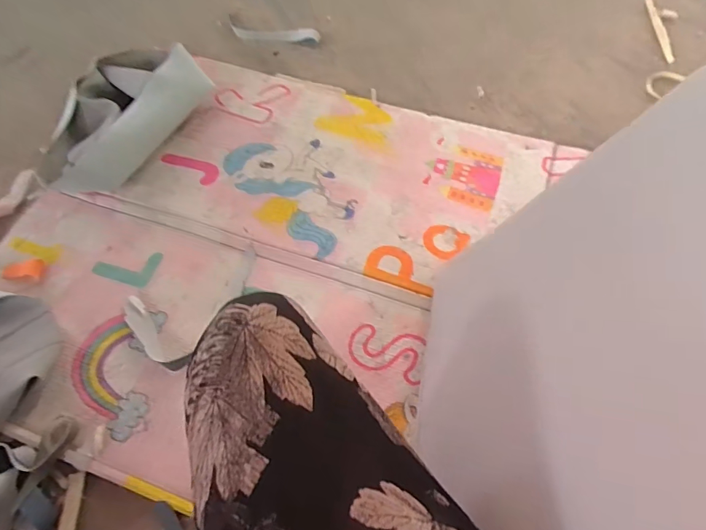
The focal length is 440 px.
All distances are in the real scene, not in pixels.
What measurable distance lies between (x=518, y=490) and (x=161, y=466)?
54.1 centimetres

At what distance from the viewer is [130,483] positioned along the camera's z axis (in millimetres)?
626

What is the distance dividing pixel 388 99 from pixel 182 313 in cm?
60.2

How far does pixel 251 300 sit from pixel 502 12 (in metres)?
1.032

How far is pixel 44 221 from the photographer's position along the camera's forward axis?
0.811 meters

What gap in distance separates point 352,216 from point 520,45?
24.73 inches

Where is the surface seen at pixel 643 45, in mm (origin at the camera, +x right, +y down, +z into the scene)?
(644, -487, 984)

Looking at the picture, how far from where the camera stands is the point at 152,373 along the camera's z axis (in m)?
0.687

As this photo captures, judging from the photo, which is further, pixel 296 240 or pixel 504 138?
pixel 504 138

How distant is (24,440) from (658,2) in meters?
1.539

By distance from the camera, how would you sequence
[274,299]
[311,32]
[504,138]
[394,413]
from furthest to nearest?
[311,32] > [504,138] > [394,413] > [274,299]

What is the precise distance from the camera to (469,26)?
41.18 inches

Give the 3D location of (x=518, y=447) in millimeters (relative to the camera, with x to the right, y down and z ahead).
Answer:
(157, 172, 418)

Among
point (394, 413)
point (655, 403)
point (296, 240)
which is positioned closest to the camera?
point (655, 403)

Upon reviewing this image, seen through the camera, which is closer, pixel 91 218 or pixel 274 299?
pixel 274 299

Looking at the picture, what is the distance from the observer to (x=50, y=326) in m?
0.754

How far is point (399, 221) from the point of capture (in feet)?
2.517

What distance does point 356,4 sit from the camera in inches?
42.69

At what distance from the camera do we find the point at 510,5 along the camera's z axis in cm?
107.3

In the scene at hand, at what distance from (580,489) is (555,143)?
682mm

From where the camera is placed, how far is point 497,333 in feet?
1.598

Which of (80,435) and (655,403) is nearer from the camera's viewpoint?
(655,403)

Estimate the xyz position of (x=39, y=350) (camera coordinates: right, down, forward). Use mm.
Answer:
(-533, 146, 754)
